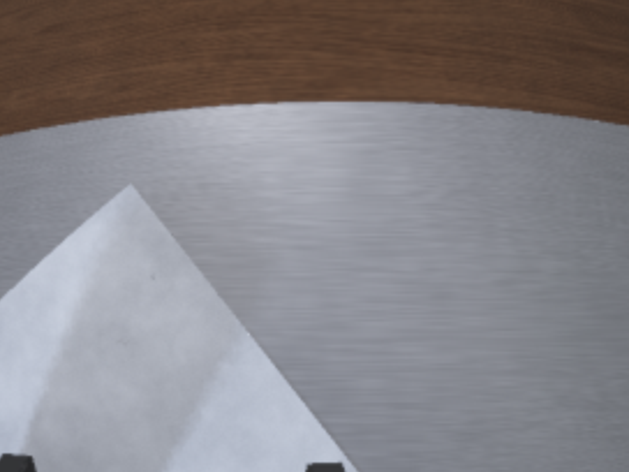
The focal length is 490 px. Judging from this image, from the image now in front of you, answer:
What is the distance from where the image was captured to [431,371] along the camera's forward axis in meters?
0.251

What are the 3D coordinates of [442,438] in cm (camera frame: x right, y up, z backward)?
(7.1, -10.4, -24.0)

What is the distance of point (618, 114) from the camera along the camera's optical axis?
1075mm

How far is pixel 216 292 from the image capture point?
263mm

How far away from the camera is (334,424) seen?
0.243 meters

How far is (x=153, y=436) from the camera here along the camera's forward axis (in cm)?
23.9

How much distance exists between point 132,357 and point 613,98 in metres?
1.289

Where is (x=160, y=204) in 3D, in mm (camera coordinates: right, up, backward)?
(-89, 20, -279)

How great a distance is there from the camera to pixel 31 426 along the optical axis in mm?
239

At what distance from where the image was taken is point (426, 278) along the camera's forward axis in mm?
266

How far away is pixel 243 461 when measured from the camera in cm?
23.5

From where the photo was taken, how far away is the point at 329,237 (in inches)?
10.74

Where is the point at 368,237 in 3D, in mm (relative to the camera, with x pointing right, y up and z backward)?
(30, 0, -273)
